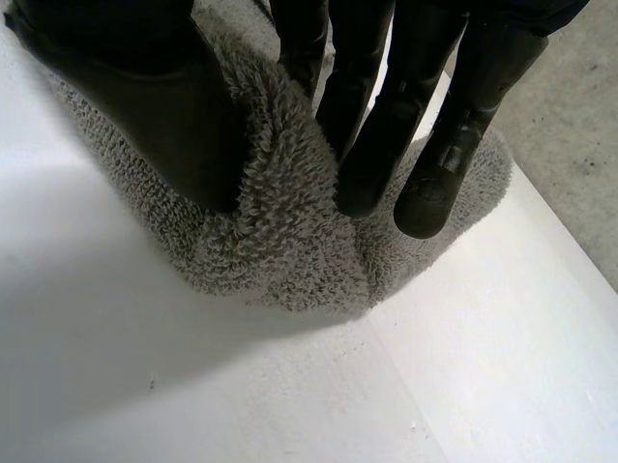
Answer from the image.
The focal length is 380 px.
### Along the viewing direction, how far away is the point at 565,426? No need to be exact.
24 cm

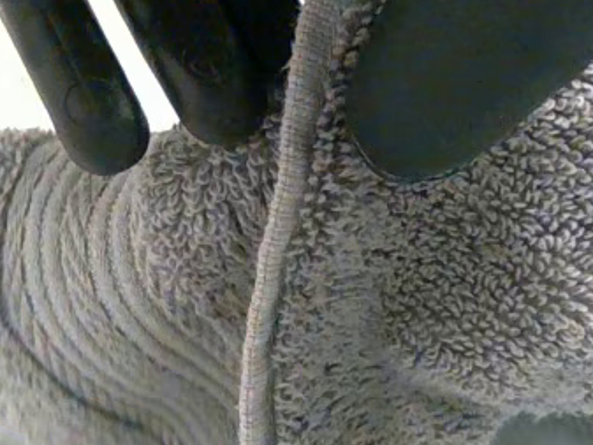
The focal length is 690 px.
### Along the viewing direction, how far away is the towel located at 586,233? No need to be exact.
12 cm

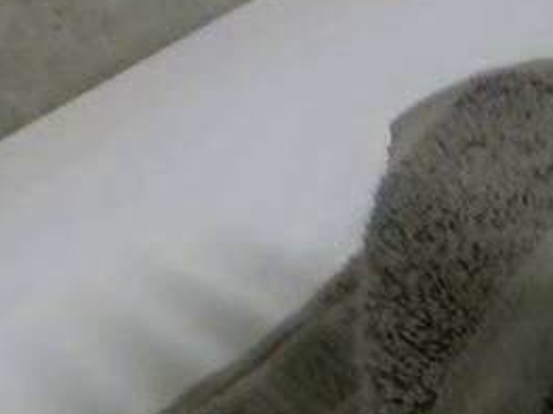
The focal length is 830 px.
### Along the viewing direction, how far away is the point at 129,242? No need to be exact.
34 cm

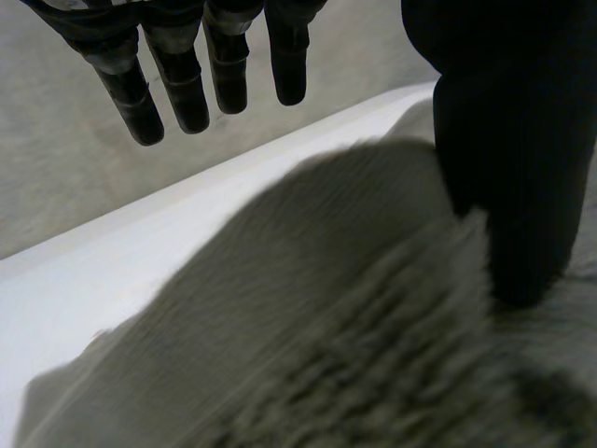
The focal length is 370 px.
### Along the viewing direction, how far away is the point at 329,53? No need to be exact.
77 cm

